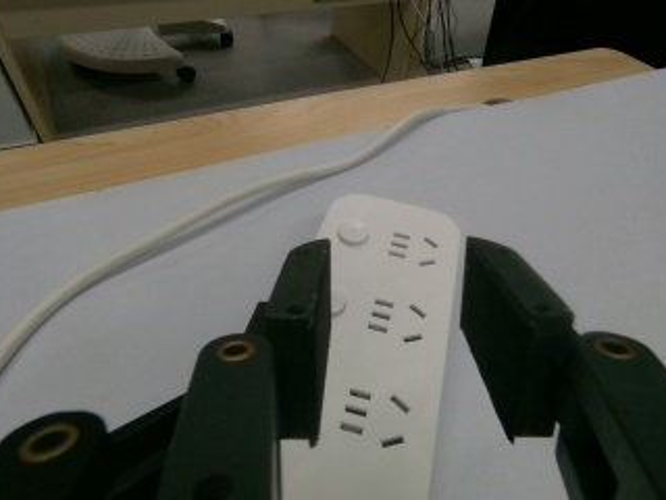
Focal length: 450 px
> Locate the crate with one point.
I don't see any crate in this image.
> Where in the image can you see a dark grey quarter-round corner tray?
I can't find the dark grey quarter-round corner tray in this picture.
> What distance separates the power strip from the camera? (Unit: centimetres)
The camera is 17.4cm from the power strip.
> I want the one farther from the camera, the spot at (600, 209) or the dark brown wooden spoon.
This photo doesn't show any dark brown wooden spoon.
